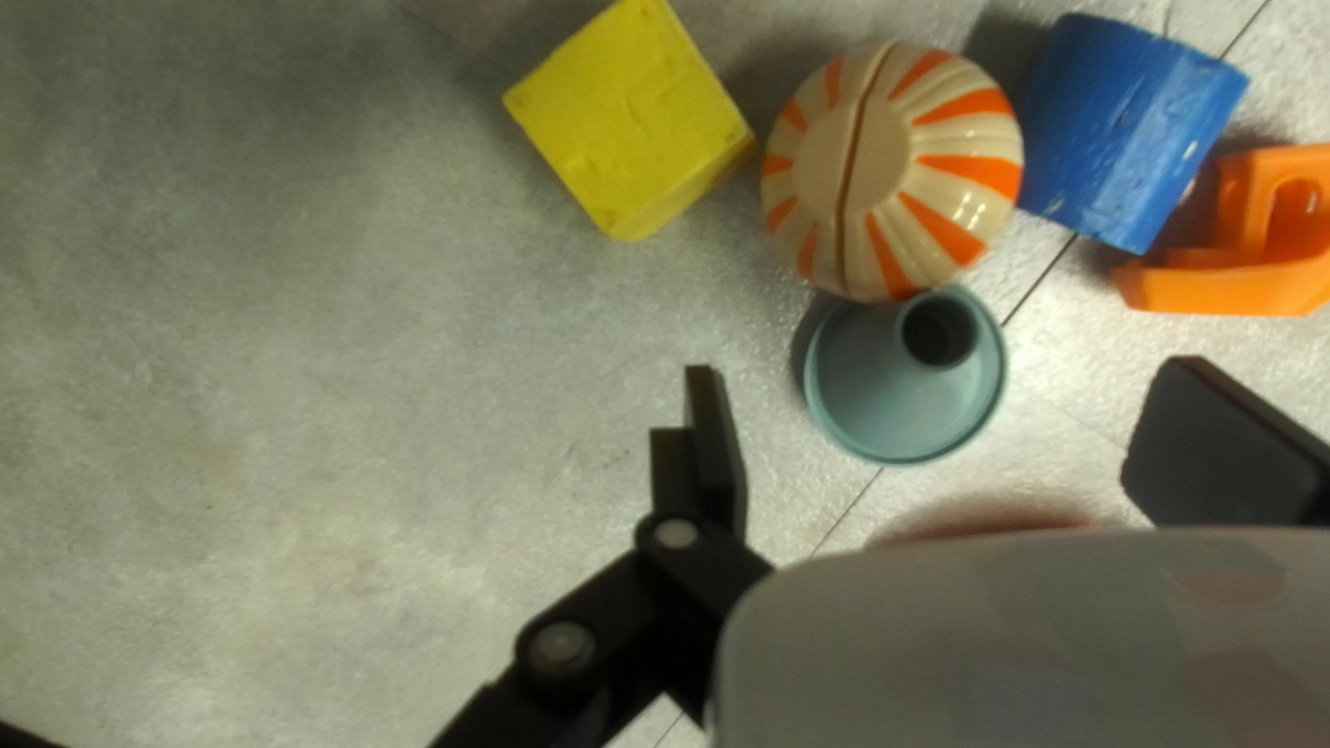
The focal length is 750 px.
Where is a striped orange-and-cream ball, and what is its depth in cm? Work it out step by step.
Position in the image: (893, 162)
Endpoints: (854, 298), (928, 48)
Size in the image = √((928 − 854)² + (298 − 48)²) = 261 px
True size ≈ 5.1 cm
Depth = focal length × true size ÷ size in the image = 750 × 5.1 ÷ 261 = 14.7 cm
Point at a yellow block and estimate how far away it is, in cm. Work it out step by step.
Position in the image: (625, 113)
Endpoints: (559, 175), (705, 62)
Size in the image = √((705 − 559)² + (175 − 62)²) = 185 px
True size ≈ 3.9 cm
Depth = focal length × true size ÷ size in the image = 750 × 3.9 ÷ 185 = 15.8 cm
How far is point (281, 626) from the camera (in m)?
0.253
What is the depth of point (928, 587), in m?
0.077
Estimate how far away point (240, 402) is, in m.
0.219
